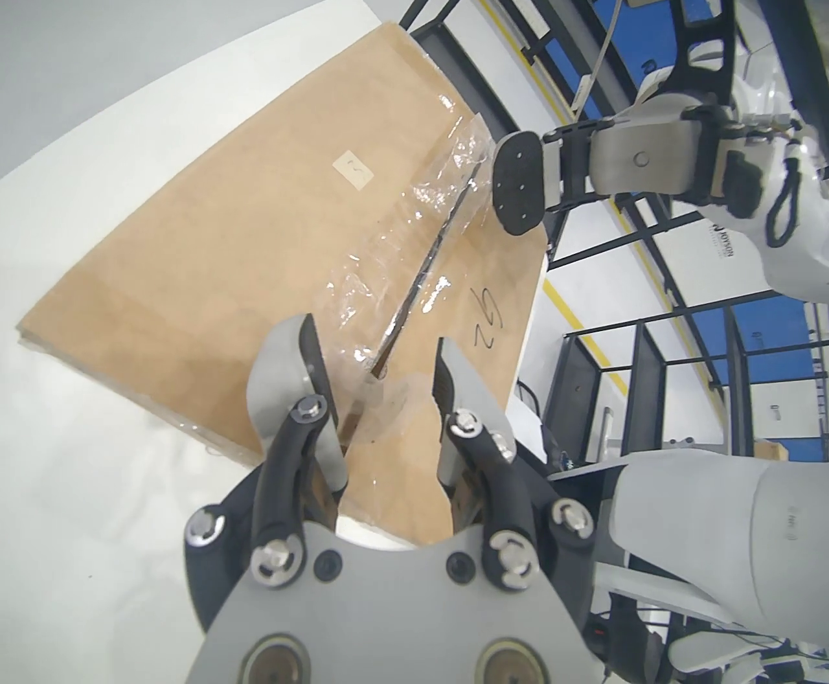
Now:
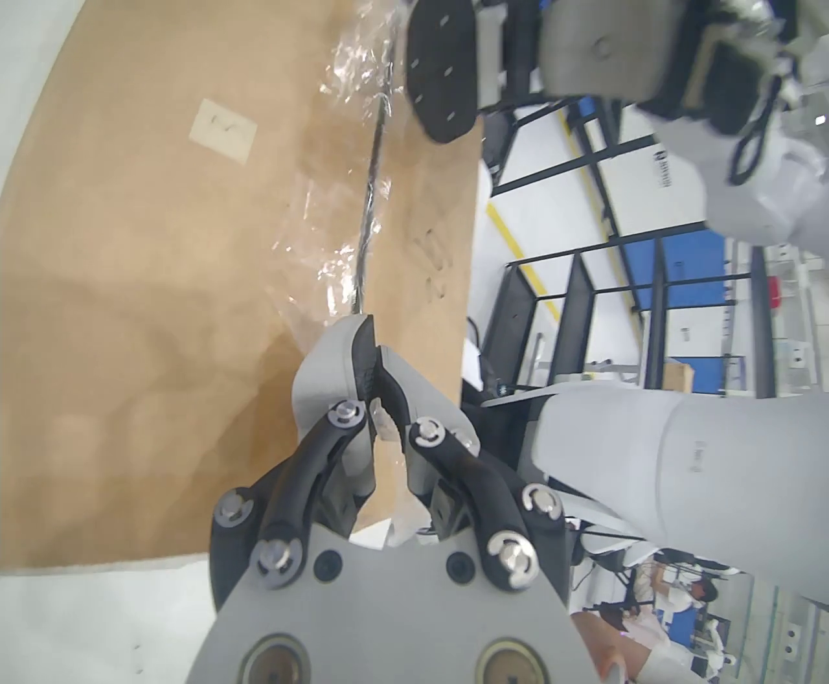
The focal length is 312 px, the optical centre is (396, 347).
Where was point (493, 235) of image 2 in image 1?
[548, 308]
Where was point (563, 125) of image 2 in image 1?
[612, 206]
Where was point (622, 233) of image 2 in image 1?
[687, 304]
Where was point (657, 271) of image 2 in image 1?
[731, 339]
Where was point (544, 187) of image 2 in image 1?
[599, 262]
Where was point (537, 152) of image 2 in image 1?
[589, 229]
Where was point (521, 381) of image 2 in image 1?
[589, 458]
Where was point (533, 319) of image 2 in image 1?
[598, 392]
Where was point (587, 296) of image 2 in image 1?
[656, 368]
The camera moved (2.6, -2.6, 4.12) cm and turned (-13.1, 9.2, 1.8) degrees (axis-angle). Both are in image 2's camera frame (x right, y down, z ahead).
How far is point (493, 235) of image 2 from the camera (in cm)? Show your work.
In image 1: (548, 308)
Lens distortion: small
With the camera's turn undone = (548, 308) rotated by (13.1, -9.2, -1.8) degrees = (494, 233)
Parallax in y = 233 - 235 = -2 px, too small to triangulate
Estimated depth ≈ 176.3 cm
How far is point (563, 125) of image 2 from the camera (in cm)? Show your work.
In image 1: (612, 206)
Lens distortion: too large to triangulate
Estimated depth ≈ 241.6 cm
